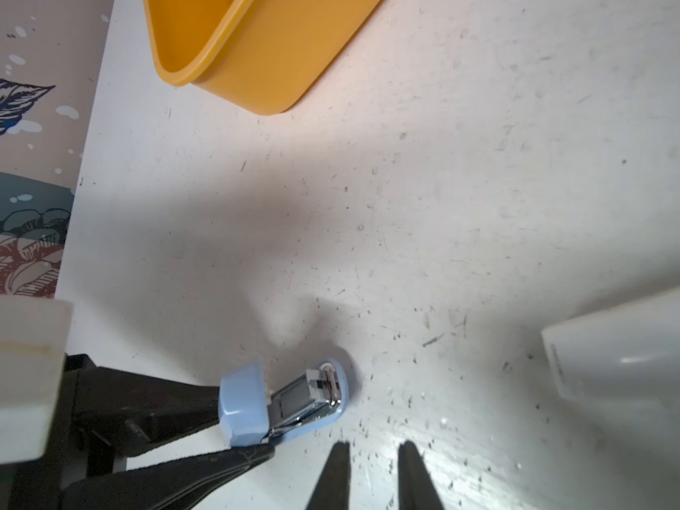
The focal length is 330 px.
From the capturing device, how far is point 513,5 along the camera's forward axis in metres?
0.140

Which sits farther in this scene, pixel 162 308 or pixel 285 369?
pixel 162 308

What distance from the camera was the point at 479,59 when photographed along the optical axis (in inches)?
5.77

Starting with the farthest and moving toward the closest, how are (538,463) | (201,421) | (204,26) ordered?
(204,26), (201,421), (538,463)

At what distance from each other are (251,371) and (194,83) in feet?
0.478

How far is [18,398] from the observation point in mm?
83

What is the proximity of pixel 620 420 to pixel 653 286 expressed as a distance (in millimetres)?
41

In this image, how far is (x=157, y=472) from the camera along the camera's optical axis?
0.141m

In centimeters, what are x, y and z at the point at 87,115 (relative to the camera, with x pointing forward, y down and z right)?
(61.1, -21.6, -41.6)

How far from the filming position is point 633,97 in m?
0.107

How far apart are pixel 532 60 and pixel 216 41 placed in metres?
0.141

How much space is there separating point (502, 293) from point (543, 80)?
81 millimetres

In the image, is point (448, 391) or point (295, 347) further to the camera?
point (295, 347)

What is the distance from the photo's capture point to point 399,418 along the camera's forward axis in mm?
147

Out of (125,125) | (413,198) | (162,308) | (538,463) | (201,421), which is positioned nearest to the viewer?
(538,463)

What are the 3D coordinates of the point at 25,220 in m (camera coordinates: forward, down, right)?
(0.570, -0.049, -0.480)

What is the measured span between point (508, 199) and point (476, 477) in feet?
0.337

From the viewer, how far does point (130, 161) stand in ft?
1.361

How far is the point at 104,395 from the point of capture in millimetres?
151

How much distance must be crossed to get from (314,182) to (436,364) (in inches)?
4.77

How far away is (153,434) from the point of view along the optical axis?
7.21 inches

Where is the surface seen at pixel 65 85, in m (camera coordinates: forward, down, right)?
(0.587, -0.251, -0.430)
